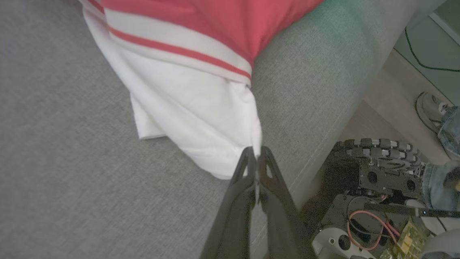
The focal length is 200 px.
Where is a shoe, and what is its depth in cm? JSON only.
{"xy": [430, 108], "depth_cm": 68.6}
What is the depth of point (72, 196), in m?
0.115
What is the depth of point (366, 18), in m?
0.244
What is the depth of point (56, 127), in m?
0.120
